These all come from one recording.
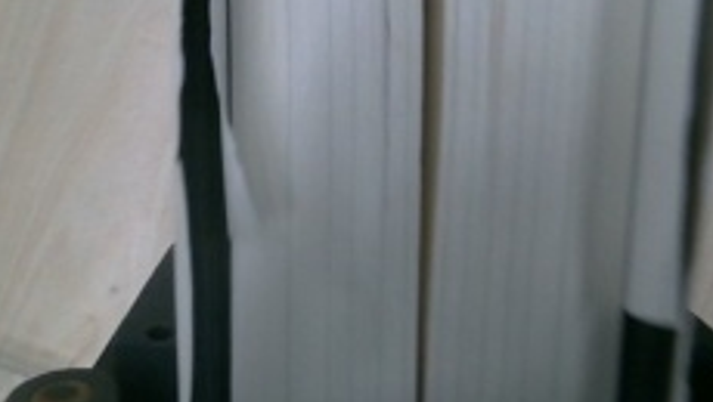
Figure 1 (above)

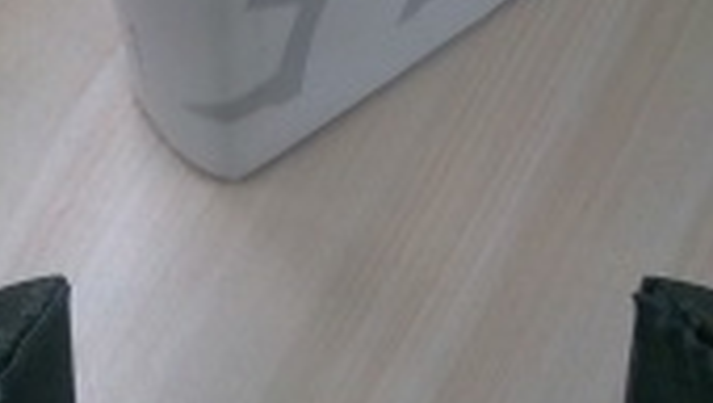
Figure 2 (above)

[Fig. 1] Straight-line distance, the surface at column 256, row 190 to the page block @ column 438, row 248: 0.7 in.
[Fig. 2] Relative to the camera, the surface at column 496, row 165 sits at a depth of 7.7 in.
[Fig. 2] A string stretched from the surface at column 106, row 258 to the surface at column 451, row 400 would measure 2.9 in.
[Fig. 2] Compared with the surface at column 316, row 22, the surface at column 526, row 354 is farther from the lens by 1.1 in.
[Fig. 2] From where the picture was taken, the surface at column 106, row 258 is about 6.9 in away.
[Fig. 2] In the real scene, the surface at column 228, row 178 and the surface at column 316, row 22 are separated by 1.7 in, point to point.
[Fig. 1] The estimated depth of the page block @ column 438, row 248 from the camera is 2.5 in.
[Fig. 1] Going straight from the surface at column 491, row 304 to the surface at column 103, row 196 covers 8.9 in.
